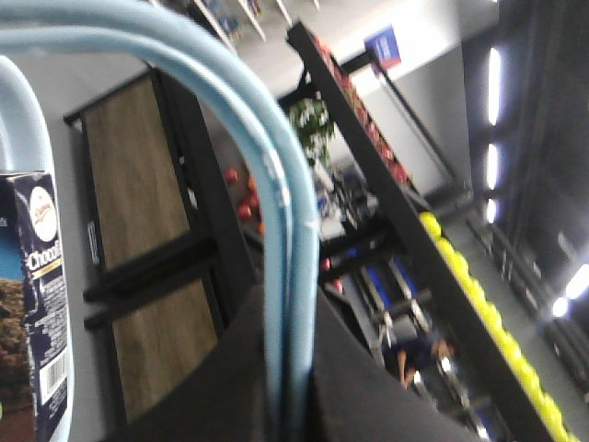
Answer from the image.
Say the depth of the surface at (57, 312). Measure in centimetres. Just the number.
23.9
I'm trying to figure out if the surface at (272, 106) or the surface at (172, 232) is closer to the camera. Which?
surface at (272, 106)
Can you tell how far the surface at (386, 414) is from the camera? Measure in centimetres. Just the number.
6.3
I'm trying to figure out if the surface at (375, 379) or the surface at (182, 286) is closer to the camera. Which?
surface at (375, 379)
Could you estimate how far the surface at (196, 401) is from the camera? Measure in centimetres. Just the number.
6.8
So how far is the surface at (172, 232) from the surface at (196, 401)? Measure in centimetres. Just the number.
182.4
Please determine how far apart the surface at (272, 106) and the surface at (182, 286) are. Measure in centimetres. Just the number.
176.5
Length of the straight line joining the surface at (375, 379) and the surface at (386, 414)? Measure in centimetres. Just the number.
1.0
